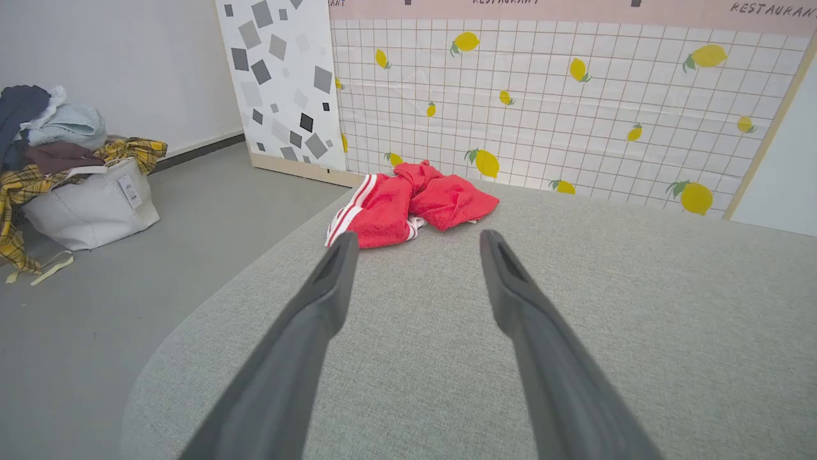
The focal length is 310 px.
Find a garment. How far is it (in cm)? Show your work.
Location: (412, 199)
Edge pixels: (331, 222), (471, 184)
Size in the image = sqrt((471 - 331)**2 + (222 - 184)**2) = 145 px
Real size ~ 19.2 cm
Distance = focal length * real size / size in the image = 310 * 19.2 / 145 = 41.0 cm
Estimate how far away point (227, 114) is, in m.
1.730
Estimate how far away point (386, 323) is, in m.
0.278
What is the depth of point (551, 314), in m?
0.073
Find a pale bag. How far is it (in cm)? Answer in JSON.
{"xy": [94, 211], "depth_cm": 94.3}
